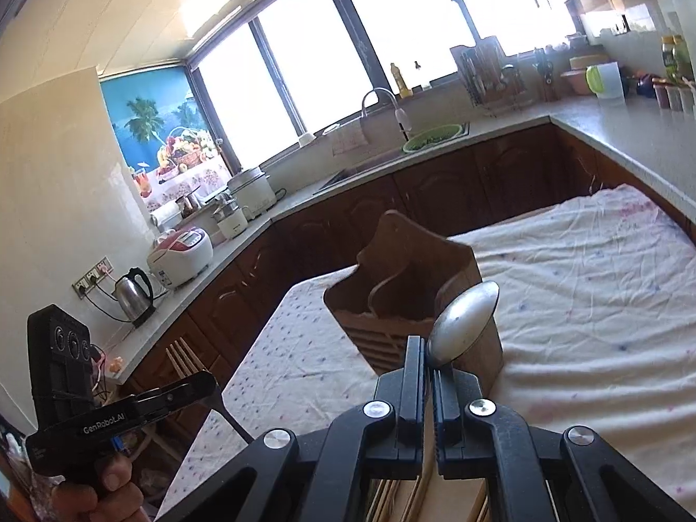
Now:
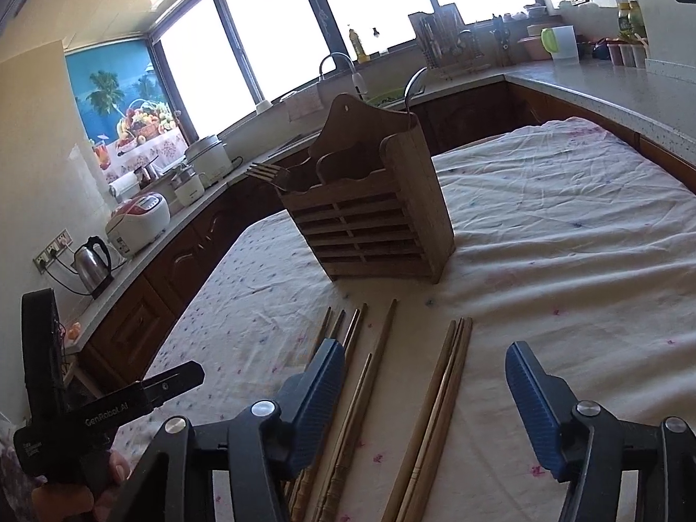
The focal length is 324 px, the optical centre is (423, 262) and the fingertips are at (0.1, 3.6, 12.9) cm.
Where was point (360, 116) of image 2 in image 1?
[411, 238]
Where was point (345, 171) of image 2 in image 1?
[397, 303]
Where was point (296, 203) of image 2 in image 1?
[348, 322]
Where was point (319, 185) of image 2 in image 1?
[371, 315]
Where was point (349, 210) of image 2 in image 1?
[402, 341]
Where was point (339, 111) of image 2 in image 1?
[388, 229]
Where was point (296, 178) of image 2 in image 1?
[345, 292]
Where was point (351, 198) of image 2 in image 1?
[404, 334]
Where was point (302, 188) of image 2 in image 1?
[353, 310]
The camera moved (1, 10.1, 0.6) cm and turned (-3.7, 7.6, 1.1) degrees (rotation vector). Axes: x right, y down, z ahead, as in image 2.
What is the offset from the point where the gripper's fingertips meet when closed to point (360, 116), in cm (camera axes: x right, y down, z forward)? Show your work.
Same point in image 1: (411, 238)
Lens distortion: too large to triangulate
Estimated depth: about 28.7 cm
Right of the camera: about -6.2 cm
Down from the camera: about -14.1 cm
From the fingertips = (right, down, depth) - fingertips = (-6.2, -14.1, 28.7) - (0.1, 3.6, 12.9) = (-6.3, -17.7, 15.8) cm
Between the fingers? no
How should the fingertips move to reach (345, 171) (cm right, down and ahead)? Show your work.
Same point in image 1: (397, 303)
Lens distortion: small
Without the rotation = (397, 303) rotated by (3.7, -7.6, -1.1) degrees = (354, 283)
Shift in y = 283 - 171 = 112 px
Pixels from centre = 283 - 262 = 21 px
Depth = (focal length * move down - pixels from centre * move ahead) / shift = (324 * 10.1 - 21 * 0.6) / 112 = (3272.4 - 12.6) / 112 = 3259.8 / 112 = 29.1 cm
Right of the camera: about -7.4 cm
Down from the camera: about -8.5 cm
From the fingertips = (right, down, depth) - fingertips = (-7.4, -8.5, 29.1) - (0.1, 3.6, 12.9) = (-7.5, -12.1, 16.2) cm
Between the fingers? no
